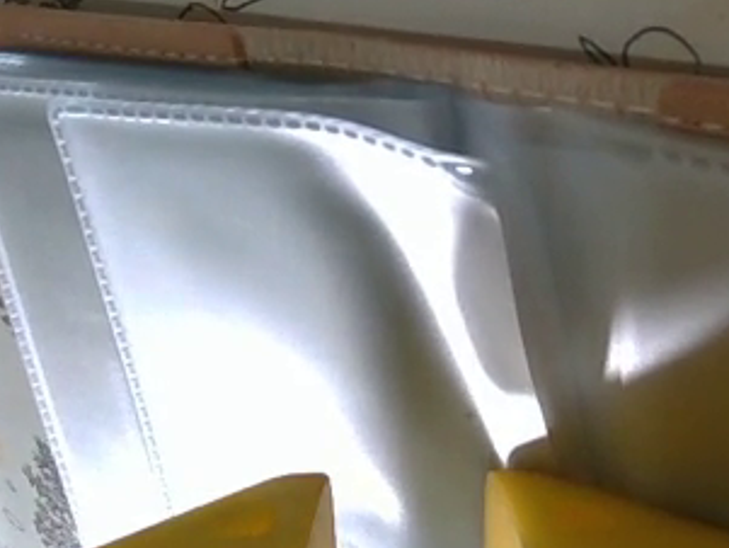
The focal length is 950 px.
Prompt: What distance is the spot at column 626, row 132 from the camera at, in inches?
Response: Roughly 2.7 inches from the viewpoint.

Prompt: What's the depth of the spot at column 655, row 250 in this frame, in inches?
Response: Approximately 2.8 inches.

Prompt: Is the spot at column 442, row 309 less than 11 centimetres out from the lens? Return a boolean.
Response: True

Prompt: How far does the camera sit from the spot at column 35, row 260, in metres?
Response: 0.127 metres.

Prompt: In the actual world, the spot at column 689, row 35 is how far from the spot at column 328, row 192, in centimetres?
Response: Just about 3.5 centimetres.

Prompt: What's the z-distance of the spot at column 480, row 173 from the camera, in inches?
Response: Somewhere near 3.1 inches.

